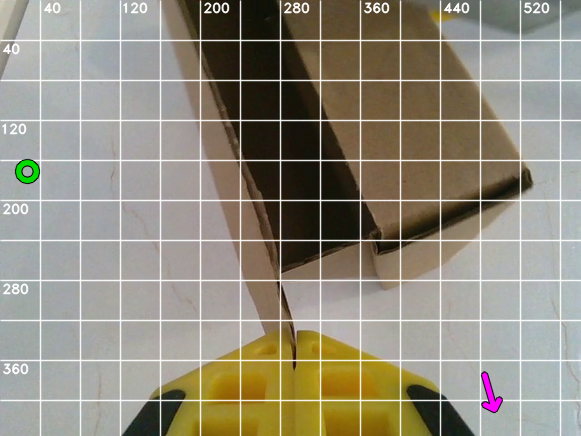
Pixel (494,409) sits 22 centimetres from the camera.
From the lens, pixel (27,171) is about 41 centimetres away.
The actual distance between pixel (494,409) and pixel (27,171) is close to 50 centimetres.
